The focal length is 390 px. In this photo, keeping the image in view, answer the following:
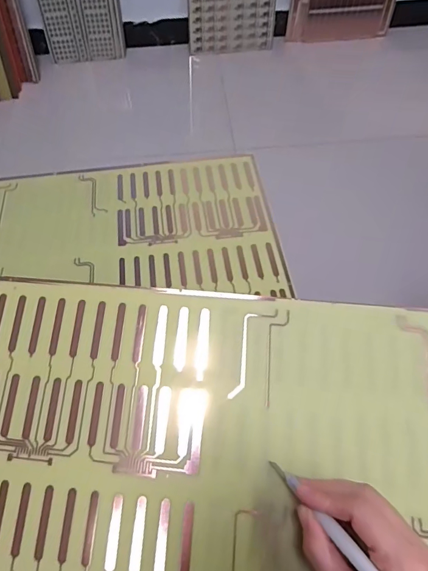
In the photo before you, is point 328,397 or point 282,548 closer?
point 282,548

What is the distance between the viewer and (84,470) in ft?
1.02

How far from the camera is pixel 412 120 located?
1829mm

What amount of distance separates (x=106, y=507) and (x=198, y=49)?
69.48 inches

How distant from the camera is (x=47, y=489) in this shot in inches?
12.01

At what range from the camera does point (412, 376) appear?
0.35 metres

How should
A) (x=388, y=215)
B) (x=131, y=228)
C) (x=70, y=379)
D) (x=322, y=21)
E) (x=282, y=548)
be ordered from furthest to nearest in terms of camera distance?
(x=388, y=215)
(x=322, y=21)
(x=131, y=228)
(x=70, y=379)
(x=282, y=548)

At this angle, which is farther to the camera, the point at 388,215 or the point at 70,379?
the point at 388,215

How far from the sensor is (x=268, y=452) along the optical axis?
0.32 metres

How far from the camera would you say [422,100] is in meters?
1.80

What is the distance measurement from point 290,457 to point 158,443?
0.11 meters

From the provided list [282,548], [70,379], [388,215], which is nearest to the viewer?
[282,548]

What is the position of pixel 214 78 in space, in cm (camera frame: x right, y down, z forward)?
(-0.7, -88.9, 176.8)

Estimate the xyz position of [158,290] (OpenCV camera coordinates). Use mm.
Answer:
(-53, 6, 365)

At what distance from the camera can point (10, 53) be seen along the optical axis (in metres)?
1.48

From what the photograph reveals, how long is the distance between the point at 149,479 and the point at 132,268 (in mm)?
267

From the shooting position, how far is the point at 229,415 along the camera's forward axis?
328 mm

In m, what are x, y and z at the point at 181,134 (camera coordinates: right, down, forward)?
(-0.175, -0.764, 2.058)

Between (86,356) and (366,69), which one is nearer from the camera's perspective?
(86,356)

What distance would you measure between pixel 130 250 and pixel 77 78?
1513 mm

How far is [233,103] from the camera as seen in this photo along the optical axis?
183.8 centimetres

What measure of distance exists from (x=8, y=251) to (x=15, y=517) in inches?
13.39

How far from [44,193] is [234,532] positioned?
0.51 meters
